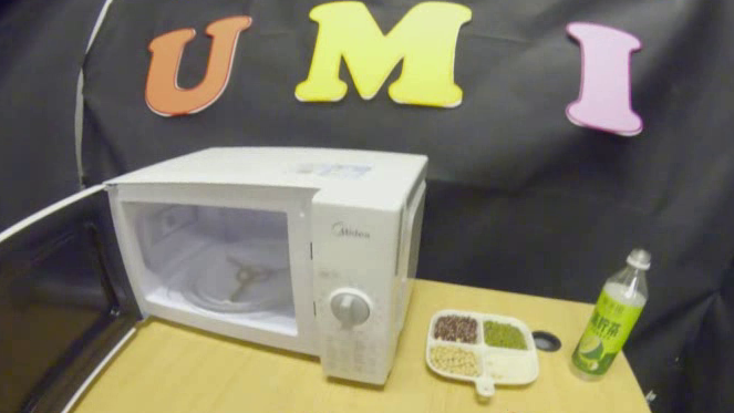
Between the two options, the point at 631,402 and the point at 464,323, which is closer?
the point at 631,402

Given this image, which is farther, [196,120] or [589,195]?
[196,120]

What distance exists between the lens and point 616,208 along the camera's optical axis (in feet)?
1.982

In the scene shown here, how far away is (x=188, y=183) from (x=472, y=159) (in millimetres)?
515

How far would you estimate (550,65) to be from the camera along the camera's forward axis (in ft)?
1.938

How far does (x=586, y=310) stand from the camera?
0.565 metres

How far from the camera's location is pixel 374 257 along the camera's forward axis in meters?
0.318

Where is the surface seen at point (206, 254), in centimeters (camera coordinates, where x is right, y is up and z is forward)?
(-29.4, -8.3, 59.1)

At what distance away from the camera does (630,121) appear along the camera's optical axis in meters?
0.557

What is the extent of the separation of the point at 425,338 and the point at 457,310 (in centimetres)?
9.3

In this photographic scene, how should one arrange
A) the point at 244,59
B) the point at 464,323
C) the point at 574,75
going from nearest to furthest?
1. the point at 464,323
2. the point at 574,75
3. the point at 244,59

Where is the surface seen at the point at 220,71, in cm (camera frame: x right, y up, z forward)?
(-33.7, 37.3, 71.0)

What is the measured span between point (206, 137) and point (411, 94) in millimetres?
461

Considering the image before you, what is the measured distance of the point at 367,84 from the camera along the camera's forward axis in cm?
70.2

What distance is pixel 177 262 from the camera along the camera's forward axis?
21.43 inches

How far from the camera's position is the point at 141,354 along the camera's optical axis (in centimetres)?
40.4

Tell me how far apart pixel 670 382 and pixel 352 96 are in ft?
3.844

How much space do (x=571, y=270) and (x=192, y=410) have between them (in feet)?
2.491

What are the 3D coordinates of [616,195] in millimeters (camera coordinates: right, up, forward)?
(505, 58, 599)

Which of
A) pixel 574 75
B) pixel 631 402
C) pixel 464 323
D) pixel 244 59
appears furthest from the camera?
pixel 244 59

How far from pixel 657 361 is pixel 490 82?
909mm

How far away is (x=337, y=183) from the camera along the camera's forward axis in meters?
0.364

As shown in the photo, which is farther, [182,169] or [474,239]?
[474,239]
